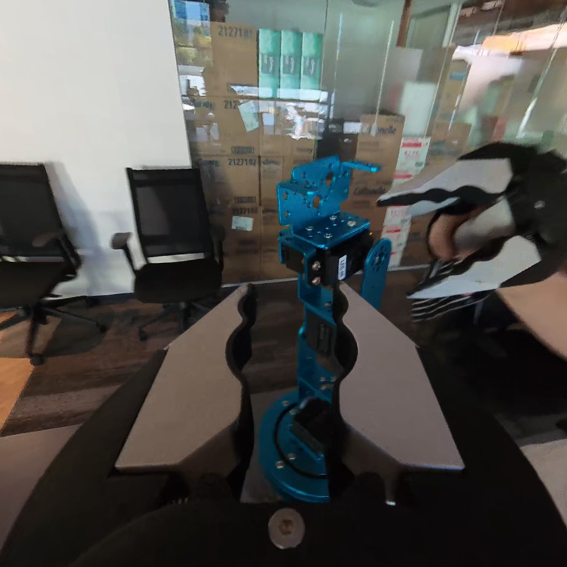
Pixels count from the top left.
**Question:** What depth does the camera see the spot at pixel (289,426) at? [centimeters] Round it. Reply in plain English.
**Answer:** Looking through the camera, the spot at pixel (289,426) is about 31 cm away.

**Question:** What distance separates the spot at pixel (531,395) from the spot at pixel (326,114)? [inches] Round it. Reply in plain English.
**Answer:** The Euclidean distance from the spot at pixel (531,395) to the spot at pixel (326,114) measures 82 in.

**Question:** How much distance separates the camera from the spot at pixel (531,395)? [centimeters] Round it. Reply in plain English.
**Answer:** Measured from the camera, the spot at pixel (531,395) is 114 cm away.

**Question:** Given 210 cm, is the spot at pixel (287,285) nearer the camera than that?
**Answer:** no

